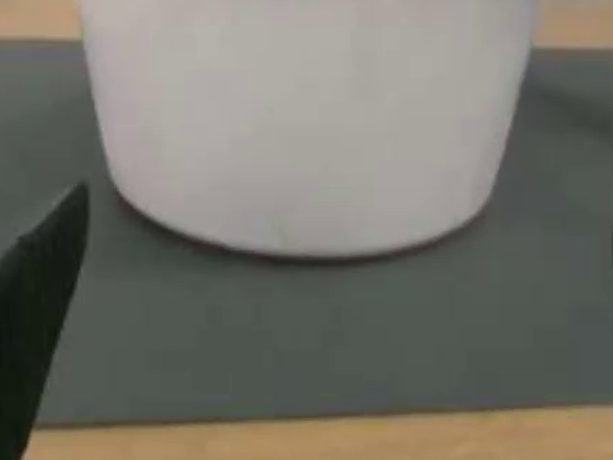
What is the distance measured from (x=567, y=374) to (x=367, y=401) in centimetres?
7.2

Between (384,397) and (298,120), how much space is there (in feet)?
0.267

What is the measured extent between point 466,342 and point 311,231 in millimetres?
69

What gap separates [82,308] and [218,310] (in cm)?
5.0

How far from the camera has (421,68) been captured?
0.252 m

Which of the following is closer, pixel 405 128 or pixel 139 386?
pixel 139 386

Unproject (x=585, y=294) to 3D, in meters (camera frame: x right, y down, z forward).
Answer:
(0.112, 0.019, 0.275)

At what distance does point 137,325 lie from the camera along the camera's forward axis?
9.57 inches

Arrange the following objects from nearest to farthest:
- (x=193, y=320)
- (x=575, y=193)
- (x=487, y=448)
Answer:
(x=487, y=448), (x=193, y=320), (x=575, y=193)

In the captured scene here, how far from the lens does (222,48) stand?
239 mm

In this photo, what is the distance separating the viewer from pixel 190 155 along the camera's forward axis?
0.263 m

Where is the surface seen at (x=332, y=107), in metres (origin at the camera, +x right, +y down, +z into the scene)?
(0.010, -0.033, 0.248)

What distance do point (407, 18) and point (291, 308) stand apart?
0.089 m

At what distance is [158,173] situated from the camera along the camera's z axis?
10.85 inches

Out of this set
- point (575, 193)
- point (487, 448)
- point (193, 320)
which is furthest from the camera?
point (575, 193)

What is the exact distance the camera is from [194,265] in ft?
0.910

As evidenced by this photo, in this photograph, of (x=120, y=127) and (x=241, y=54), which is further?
(x=120, y=127)

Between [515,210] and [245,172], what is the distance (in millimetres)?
144

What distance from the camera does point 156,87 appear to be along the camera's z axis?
25.7 cm

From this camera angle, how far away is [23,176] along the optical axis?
335 millimetres

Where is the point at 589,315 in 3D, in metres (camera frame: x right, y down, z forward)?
(0.109, 0.025, 0.262)

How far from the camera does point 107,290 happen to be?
260 millimetres

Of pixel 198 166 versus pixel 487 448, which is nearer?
pixel 487 448
